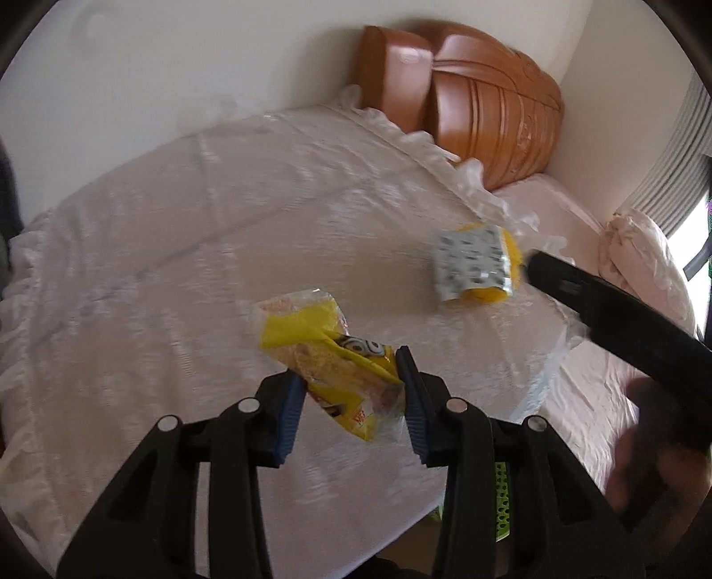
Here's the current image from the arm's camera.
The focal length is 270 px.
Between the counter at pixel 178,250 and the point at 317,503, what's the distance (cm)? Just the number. 24.6
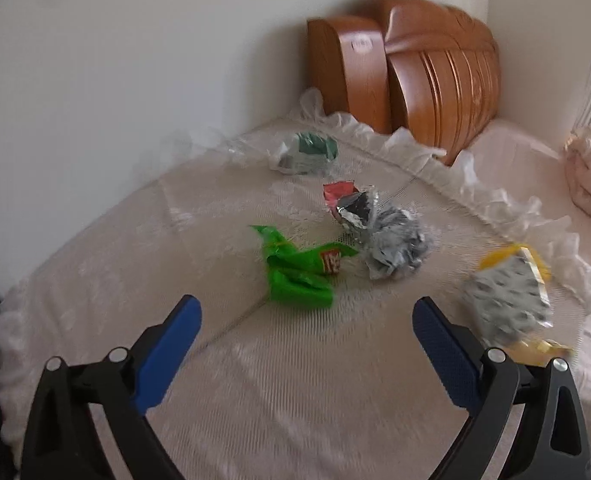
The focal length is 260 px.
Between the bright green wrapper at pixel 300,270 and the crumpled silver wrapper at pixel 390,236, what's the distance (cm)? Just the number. 7.9
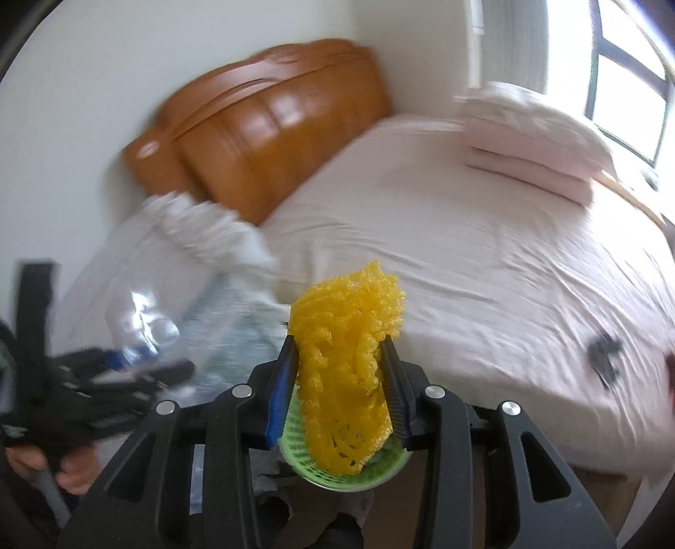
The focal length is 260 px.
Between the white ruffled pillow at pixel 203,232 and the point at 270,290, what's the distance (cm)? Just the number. 15.2
